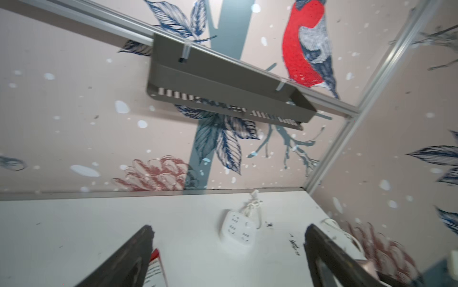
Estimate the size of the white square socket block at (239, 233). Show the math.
True size ≈ 10.1 cm
Edge pixels: (221, 226), (254, 239)
Size in the image = √((254 − 221)² + (239 − 226)²) = 35 px
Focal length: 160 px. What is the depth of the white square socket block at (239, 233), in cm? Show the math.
Distance from the camera = focal length × true size ÷ size in the image = 160 × 10.1 ÷ 35 = 46.2 cm
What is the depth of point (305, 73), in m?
0.549
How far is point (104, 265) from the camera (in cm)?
6.6
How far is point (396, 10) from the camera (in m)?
0.537
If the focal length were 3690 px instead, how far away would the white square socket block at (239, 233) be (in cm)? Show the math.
Distance from the camera = focal length × true size ÷ size in the image = 3690 × 10.1 ÷ 35 = 1064.8 cm
